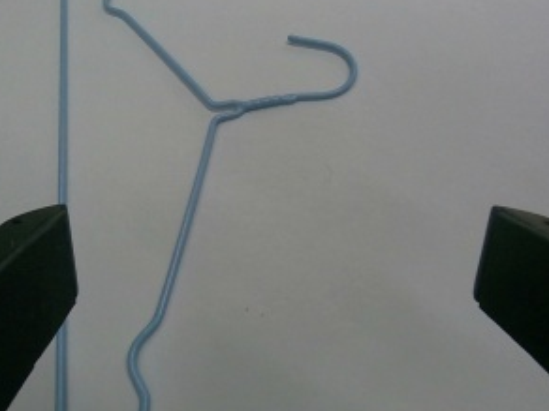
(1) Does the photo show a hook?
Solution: Yep
